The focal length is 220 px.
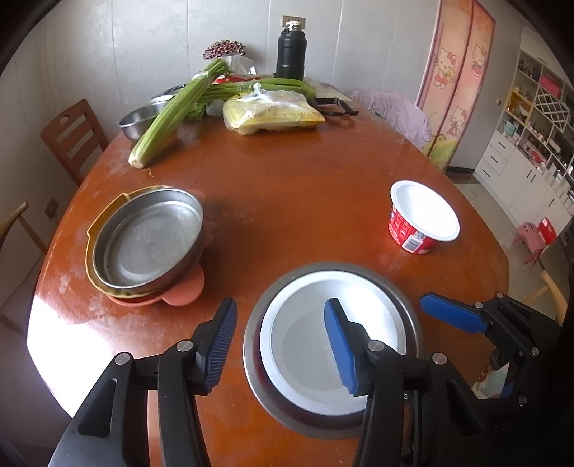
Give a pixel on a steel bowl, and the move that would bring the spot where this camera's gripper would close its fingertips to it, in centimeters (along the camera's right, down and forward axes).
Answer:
(333, 268), offset (4.4, -1.6, 5.9)

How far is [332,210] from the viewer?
299mm

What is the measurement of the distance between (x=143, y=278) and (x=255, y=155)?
0.287 metres

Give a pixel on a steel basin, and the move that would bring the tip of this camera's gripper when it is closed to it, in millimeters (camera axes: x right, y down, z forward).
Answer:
(140, 121), offset (-323, -316, 237)

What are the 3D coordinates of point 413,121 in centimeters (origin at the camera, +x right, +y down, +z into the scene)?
(80.3, -77.2, 103.8)

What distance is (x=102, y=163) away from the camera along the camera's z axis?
37.8cm

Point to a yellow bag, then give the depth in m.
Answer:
(272, 115), 0.405 m

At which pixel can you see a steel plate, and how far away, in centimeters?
[150, 236], 22.1 centimeters

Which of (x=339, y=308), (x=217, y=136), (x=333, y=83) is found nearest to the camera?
(x=339, y=308)

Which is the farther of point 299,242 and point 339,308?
point 299,242

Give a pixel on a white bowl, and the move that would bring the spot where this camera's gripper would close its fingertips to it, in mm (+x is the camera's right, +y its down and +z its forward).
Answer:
[305, 345], offset (20, 52, 50)

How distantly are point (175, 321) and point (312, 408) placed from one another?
15.1 cm

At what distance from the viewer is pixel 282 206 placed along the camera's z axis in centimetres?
29.8

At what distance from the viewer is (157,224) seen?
23.2 cm

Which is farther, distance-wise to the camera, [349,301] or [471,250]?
[471,250]

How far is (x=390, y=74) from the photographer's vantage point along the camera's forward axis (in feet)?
3.313

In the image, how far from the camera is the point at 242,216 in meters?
0.282

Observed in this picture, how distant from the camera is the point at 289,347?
0.178 m

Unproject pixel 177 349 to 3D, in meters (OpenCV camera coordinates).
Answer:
(-0.043, 0.041, 0.075)

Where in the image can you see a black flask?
[291,50]

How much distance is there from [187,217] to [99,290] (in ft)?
0.497

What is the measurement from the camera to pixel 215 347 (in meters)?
0.082

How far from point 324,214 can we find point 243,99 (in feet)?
1.169
